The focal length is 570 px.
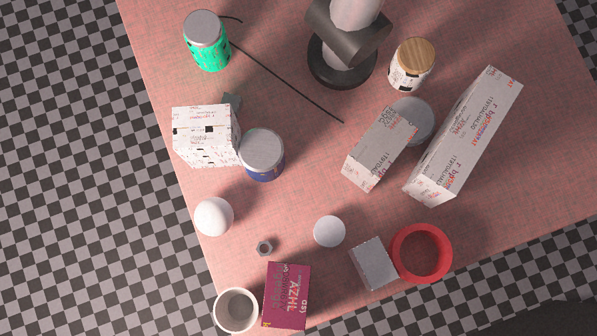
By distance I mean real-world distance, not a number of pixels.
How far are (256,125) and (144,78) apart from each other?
0.740 ft

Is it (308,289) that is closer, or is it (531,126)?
(308,289)

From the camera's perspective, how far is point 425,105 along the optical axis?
99.2cm

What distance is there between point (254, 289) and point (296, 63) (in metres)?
0.41

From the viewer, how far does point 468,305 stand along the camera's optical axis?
156.8cm

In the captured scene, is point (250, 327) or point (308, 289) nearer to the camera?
point (308, 289)

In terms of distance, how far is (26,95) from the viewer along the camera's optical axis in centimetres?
167.5

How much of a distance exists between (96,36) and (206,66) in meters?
0.86

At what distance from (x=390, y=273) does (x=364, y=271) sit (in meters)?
0.04

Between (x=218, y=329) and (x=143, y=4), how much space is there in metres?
0.90

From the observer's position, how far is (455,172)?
83.8 centimetres

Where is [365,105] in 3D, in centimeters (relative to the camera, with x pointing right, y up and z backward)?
(12.1, 11.4, -102.8)

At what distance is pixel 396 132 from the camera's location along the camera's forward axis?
85.9 centimetres

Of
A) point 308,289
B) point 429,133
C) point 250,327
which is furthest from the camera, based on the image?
point 429,133

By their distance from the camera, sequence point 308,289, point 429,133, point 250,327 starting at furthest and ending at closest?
point 429,133, point 250,327, point 308,289

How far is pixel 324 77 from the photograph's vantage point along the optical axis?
1.00 metres

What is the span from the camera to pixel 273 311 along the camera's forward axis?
2.607 ft

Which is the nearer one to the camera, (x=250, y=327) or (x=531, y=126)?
(x=250, y=327)

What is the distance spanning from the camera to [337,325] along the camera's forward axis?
155.8cm

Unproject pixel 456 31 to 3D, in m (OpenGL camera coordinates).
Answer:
(0.293, 0.255, -1.054)

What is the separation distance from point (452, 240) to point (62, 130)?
1192 millimetres

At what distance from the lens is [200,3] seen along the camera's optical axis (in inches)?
41.86

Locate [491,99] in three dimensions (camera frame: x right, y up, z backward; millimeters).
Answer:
(292, 103, -858)
